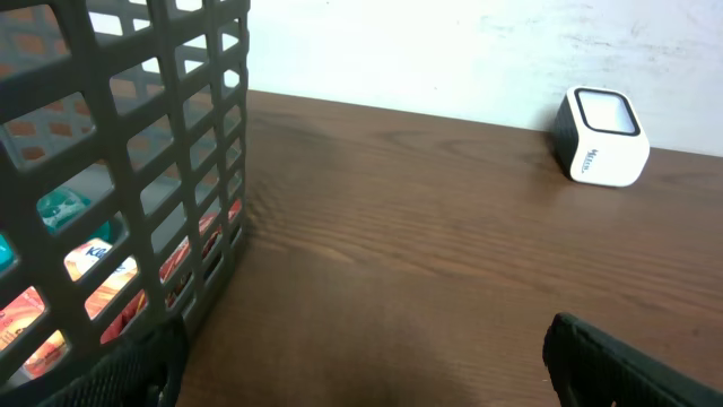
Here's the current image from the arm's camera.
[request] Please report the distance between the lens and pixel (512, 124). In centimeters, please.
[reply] 56.8 centimeters from the camera.
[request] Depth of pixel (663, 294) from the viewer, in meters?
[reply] The depth is 0.324 meters.
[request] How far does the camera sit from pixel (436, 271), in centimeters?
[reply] That's 31.6 centimeters.
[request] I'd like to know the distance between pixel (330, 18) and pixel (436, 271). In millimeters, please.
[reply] The distance is about 383 millimeters.
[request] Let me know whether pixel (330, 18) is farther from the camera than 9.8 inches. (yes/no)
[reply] Yes
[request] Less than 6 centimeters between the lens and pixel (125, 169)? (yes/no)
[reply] No
